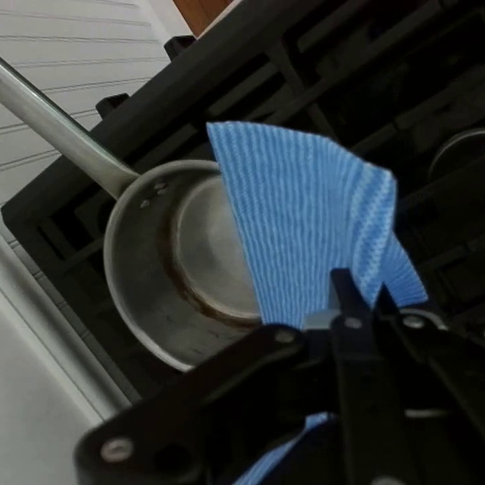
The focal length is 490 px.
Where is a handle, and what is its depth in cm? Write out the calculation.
Position in the image: (33, 108)
Edge pixels: (19, 119), (42, 92)
Size in the image = sqrt((42 - 19)^2 + (119 - 92)^2) = 35 px
Physical size: about 2.3 cm
Depth = focal length * physical size / size in the image = 490 * 2.3 / 35 = 32.2 cm
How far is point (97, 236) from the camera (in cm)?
46.5
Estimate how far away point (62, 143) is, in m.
0.325
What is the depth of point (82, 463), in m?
0.080
